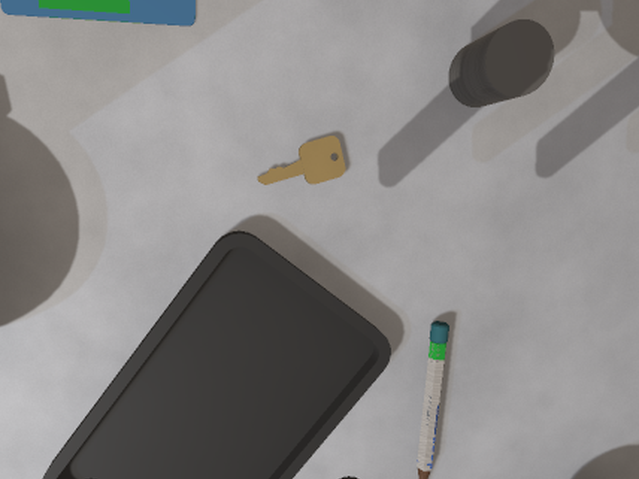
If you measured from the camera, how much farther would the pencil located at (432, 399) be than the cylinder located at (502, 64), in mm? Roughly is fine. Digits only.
44

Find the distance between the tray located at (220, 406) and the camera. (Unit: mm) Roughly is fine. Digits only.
243

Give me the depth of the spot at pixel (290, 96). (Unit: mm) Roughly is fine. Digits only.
233

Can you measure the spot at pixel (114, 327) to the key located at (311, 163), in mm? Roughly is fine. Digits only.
132

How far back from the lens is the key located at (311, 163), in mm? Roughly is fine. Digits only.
236

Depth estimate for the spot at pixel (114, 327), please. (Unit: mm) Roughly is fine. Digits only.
229

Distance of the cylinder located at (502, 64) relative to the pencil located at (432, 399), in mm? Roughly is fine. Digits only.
170

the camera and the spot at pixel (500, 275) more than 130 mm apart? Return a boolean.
true

